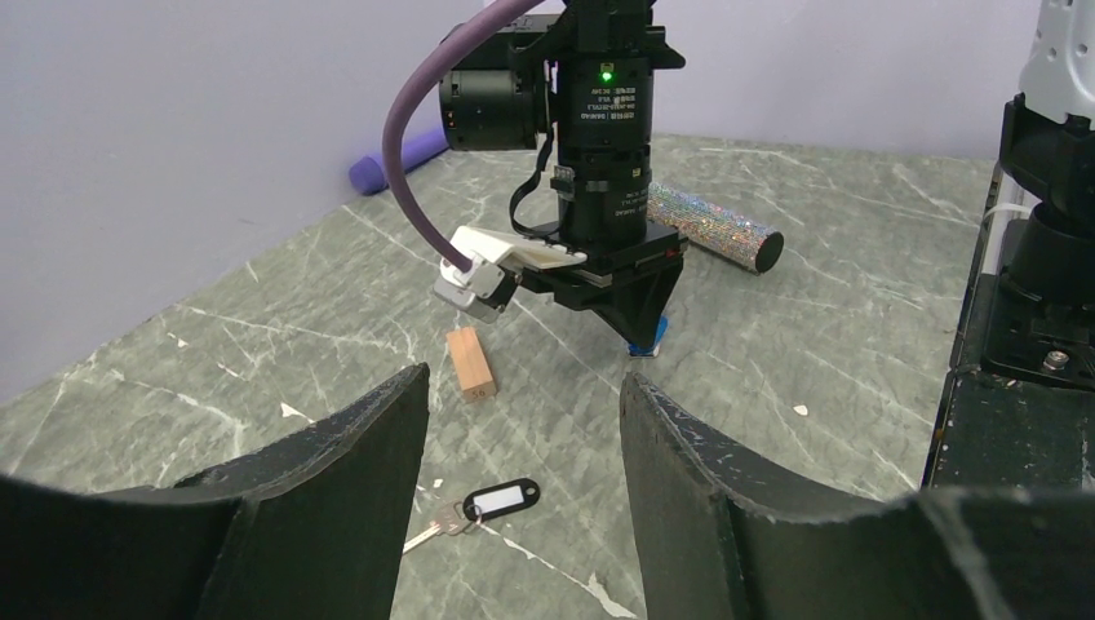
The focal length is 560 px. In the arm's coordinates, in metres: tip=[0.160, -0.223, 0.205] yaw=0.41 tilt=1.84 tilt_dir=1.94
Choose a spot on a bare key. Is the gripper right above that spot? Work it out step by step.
Bare key: at (450, 523)
Spot straight below the gripper: below the picture
Error right in the picture ≈ -0.086 m
Error up in the picture ≈ 0.092 m
Picture right, in the arm's axes = (cos(yaw), sin(yaw)) = (cos(0.41), sin(0.41)) = (0.917, 0.399)
Picture up, in the arm's axes = (-sin(yaw), cos(yaw)) = (-0.399, 0.917)
Move = error right · picture right + error up · picture up = -0.086 · (0.917, 0.399) + 0.092 · (-0.399, 0.917) = (-0.116, 0.050) m
Target = tip + move = (0.160, -0.223) + (-0.116, 0.050) = (0.044, -0.173) m
Length of the move = √((-0.116)² + 0.050²) = 0.126 m
Lined up (within 0.02 m)? 0.126 ≥ 0.02, so no
